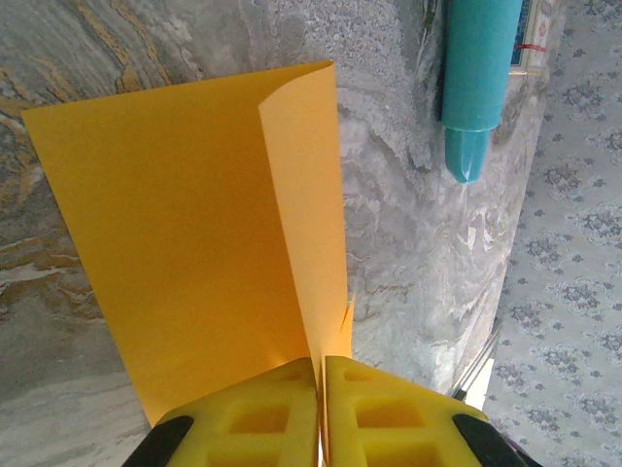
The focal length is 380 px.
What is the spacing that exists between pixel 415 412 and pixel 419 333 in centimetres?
24.5

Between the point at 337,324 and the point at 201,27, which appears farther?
the point at 337,324

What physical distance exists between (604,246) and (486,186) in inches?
13.06

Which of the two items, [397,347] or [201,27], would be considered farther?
[397,347]

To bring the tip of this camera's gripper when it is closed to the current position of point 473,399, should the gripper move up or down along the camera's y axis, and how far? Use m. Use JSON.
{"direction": "down", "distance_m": 0.226}

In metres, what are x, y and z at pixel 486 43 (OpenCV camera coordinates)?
(0.085, -0.095, 0.189)

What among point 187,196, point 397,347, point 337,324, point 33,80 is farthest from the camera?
point 397,347

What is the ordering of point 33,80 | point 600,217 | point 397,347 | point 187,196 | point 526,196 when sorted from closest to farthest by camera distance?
point 33,80 → point 187,196 → point 397,347 → point 600,217 → point 526,196

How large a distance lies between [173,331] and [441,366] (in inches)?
13.52

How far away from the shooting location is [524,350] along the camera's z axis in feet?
2.111

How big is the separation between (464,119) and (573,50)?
456 millimetres

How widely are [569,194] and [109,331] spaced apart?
2.087 ft

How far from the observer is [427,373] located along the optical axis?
1.133ft

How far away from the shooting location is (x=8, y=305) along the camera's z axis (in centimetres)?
7.6

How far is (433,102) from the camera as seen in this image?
8.45 inches

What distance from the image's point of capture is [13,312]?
0.254 ft

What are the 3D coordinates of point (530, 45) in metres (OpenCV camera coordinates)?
(0.161, -0.142, 0.283)

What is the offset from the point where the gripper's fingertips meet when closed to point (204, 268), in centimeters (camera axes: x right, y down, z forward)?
(-3.1, -2.6, 0.8)

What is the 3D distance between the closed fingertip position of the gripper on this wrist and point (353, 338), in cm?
11.6

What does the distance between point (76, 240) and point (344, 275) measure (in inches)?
4.61

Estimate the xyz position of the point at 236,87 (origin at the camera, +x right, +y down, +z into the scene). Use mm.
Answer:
(-20, -37, 96)

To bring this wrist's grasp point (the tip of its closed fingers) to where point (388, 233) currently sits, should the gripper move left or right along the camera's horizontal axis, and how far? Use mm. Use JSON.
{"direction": "right", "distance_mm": 38}

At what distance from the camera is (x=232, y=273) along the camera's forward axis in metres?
0.106

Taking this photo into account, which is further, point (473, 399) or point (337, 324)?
point (473, 399)

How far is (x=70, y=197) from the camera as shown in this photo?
0.079m

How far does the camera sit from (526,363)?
0.645 meters

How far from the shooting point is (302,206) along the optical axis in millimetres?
129
